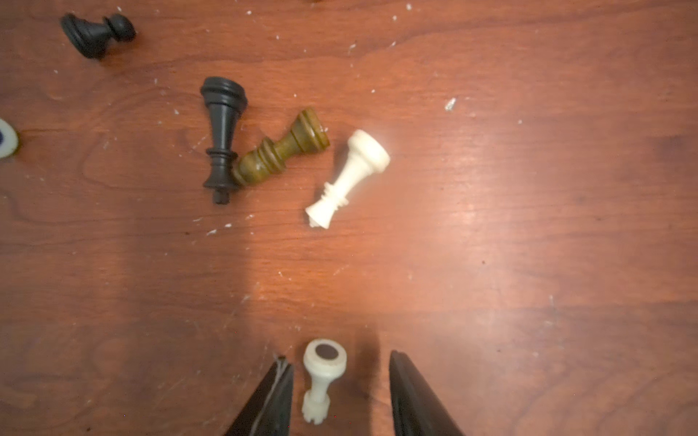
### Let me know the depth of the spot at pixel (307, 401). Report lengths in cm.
Around 11.1 centimetres

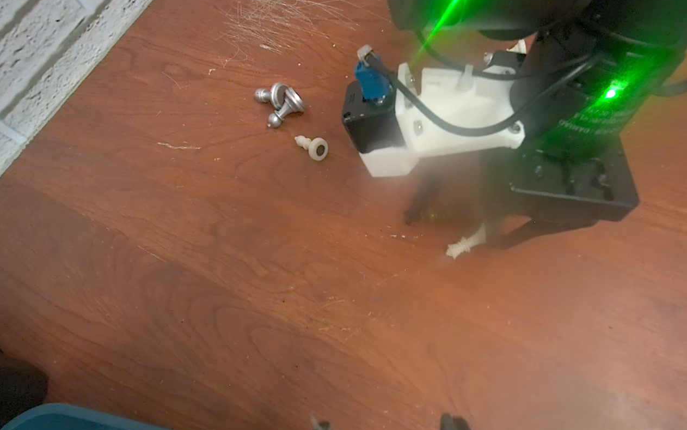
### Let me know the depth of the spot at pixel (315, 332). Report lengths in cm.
Around 29.7 centimetres

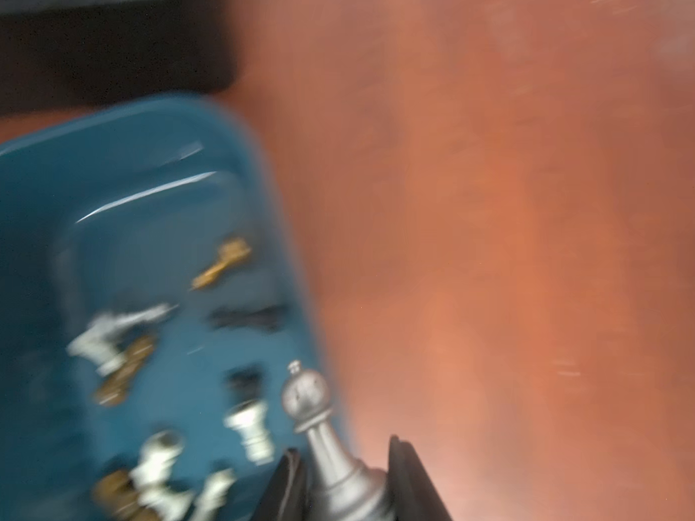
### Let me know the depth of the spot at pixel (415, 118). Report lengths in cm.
Around 26.4 centimetres

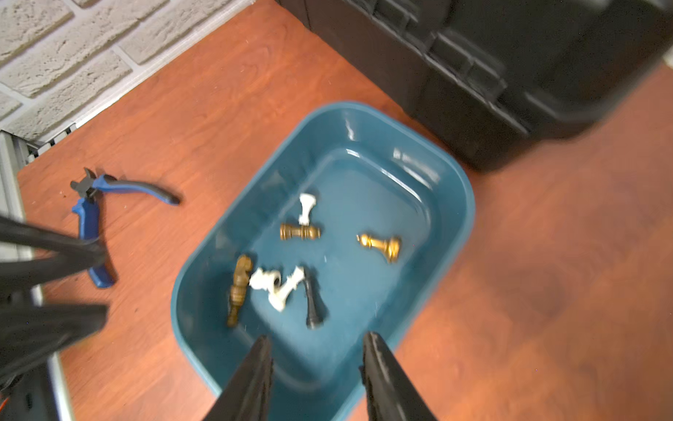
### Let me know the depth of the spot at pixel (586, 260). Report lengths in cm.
Around 24.2 centimetres

